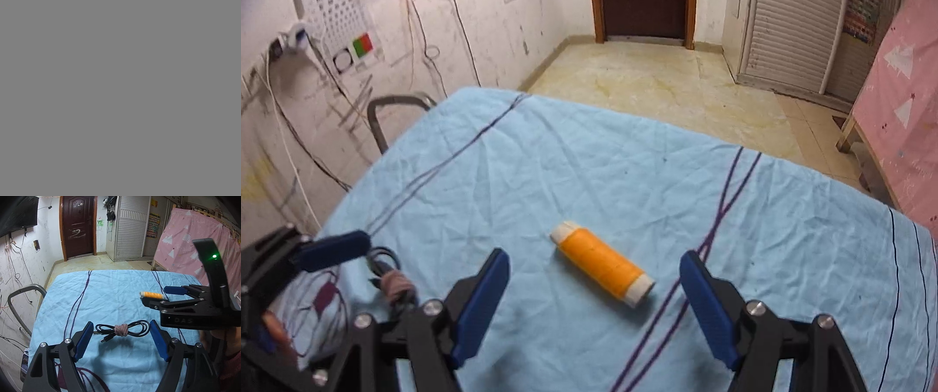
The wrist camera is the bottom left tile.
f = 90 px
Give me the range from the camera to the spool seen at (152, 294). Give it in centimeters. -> 19.5
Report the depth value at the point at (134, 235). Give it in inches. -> 66.2
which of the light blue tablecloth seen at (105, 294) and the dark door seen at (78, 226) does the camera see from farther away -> dark door
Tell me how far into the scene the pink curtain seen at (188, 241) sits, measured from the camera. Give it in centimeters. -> 96.0
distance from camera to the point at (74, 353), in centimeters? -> 6.0
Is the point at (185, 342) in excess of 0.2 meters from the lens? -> nope
